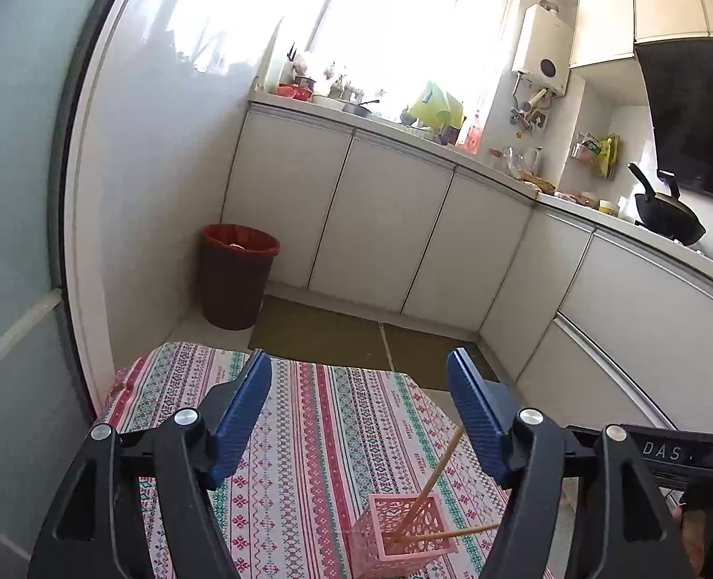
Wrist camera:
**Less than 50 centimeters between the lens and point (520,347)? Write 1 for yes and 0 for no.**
0

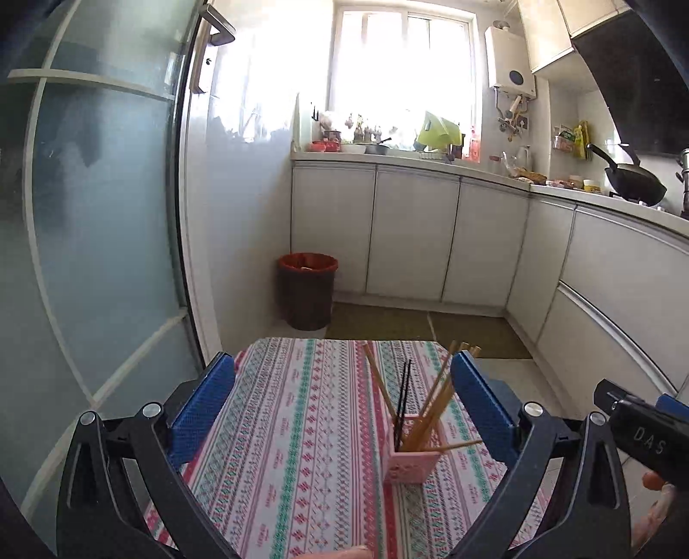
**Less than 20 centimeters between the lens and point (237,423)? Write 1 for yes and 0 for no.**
0

